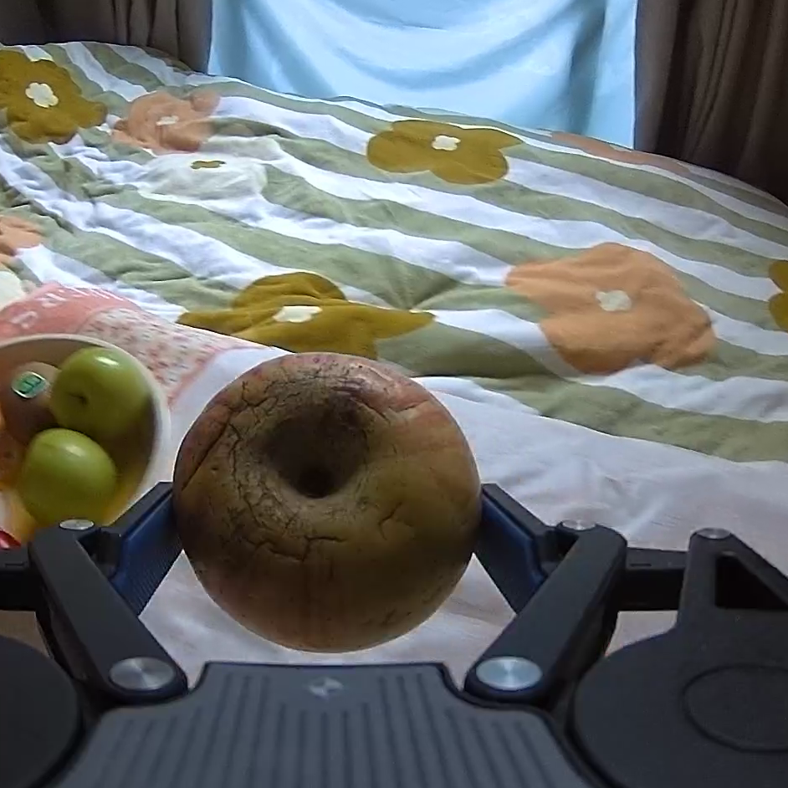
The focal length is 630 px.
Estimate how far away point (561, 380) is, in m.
0.665
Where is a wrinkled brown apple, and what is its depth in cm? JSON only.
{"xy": [326, 486], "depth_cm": 11.4}
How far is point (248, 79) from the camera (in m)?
1.617
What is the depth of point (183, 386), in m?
0.396
